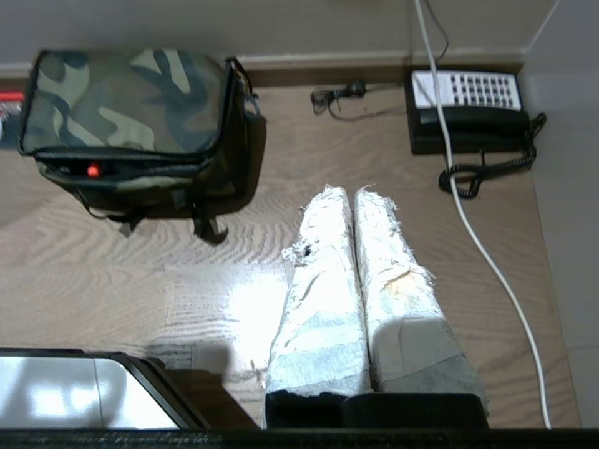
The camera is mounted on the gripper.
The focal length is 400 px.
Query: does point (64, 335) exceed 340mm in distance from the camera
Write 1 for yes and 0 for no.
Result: 1
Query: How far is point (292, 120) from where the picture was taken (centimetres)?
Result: 79cm
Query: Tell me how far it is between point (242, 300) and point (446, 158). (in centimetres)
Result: 45cm
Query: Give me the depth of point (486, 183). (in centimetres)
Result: 72cm
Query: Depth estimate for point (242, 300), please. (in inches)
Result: 27in
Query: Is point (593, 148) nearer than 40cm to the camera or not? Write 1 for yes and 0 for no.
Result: 0
